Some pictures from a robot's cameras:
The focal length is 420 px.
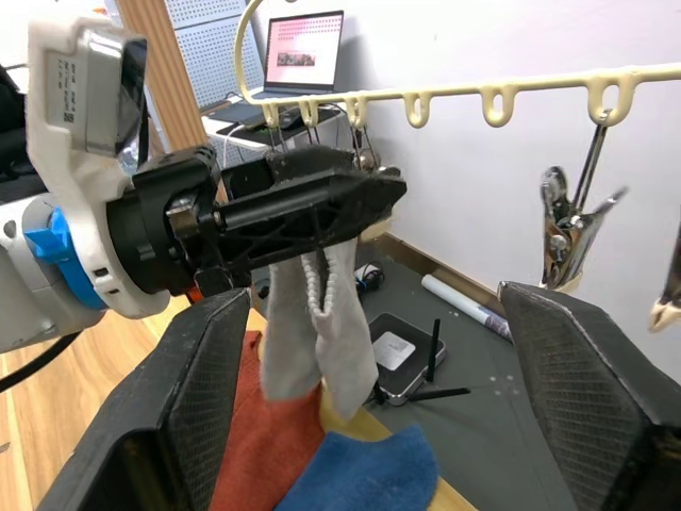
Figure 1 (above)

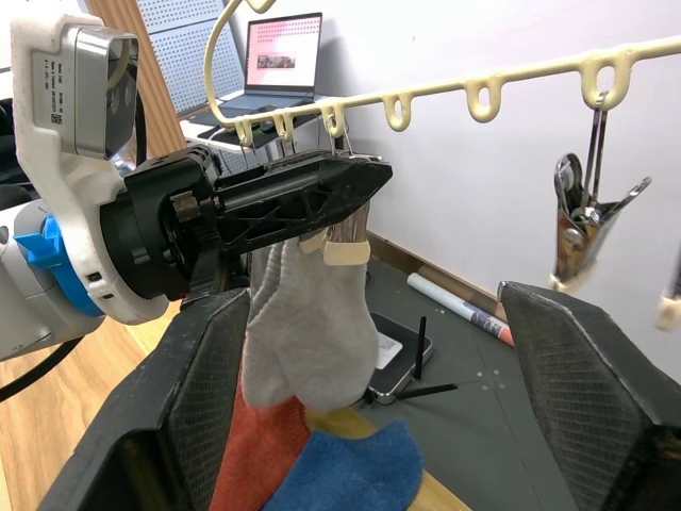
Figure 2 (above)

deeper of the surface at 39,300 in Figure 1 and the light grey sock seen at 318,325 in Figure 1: light grey sock seen at 318,325 in Figure 1
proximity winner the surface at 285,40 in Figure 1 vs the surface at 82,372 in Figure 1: surface at 82,372 in Figure 1
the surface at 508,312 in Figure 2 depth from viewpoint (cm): 10.6
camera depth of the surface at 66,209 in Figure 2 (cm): 14.2
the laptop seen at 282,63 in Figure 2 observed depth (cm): 121.0
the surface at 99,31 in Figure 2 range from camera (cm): 12.7
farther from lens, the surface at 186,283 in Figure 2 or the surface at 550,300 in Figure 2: surface at 186,283 in Figure 2
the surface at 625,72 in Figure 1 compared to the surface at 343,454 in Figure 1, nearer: surface at 625,72 in Figure 1
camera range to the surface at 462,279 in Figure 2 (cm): 122.6
